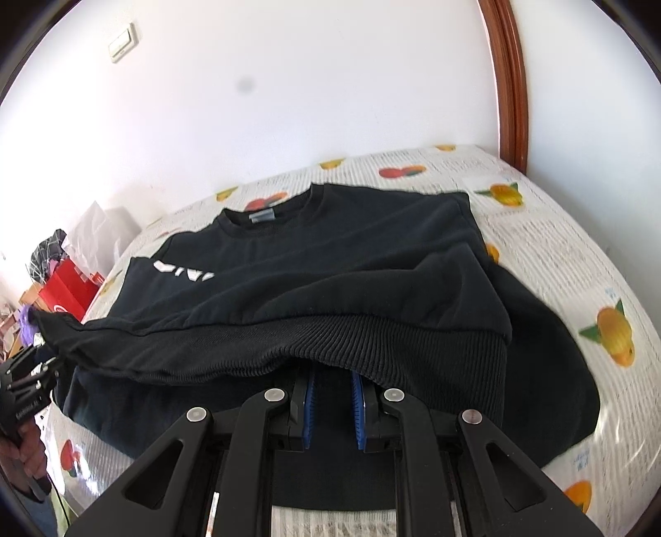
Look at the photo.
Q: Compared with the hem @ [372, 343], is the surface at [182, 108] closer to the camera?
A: no
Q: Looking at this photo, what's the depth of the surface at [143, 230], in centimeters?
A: 54.5 cm
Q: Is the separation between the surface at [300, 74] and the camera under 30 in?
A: yes
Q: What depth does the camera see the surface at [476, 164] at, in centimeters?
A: 36.5 cm
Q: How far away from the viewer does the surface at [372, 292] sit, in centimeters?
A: 13.7 cm
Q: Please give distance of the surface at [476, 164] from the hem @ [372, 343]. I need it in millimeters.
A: 421 mm
